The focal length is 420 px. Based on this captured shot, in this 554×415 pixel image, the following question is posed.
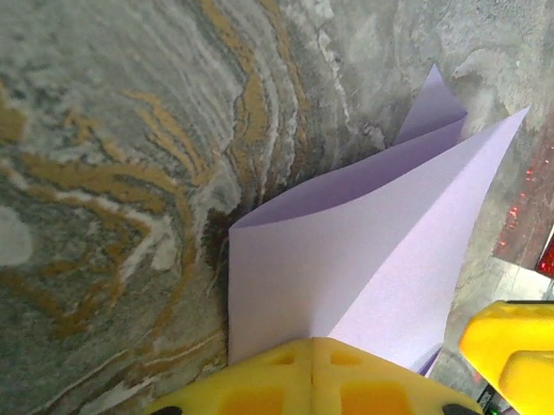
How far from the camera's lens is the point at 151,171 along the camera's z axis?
5.2 centimetres

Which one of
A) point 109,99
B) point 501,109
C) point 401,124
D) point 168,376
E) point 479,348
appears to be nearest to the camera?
point 109,99

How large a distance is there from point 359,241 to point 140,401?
5.1 centimetres

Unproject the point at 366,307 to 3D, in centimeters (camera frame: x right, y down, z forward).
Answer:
(2.3, 2.5, 10.4)

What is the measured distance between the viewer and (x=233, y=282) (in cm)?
6.8

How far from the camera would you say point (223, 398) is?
0.226 feet

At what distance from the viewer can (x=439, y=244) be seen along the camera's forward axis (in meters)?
0.122

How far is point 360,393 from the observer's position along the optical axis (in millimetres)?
70

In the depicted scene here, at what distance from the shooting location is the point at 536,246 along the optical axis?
0.320 m

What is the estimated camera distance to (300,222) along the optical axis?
73 mm

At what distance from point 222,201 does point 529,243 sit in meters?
0.299

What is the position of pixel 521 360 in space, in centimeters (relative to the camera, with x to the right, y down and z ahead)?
(8.3, 5.2, 13.7)

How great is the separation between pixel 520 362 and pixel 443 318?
0.093ft

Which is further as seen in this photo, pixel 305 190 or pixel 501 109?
pixel 501 109

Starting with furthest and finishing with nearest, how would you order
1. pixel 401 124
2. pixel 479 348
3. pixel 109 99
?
pixel 479 348
pixel 401 124
pixel 109 99

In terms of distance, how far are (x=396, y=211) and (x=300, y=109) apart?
41 millimetres

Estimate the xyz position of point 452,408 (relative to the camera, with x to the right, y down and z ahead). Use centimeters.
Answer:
(2.6, 3.0, 6.1)

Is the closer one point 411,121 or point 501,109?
point 411,121

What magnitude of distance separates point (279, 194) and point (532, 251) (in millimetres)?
314

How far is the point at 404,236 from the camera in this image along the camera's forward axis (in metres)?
0.103

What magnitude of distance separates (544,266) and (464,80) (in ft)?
1.032

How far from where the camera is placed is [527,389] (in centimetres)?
13.4

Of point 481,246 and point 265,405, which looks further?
point 481,246
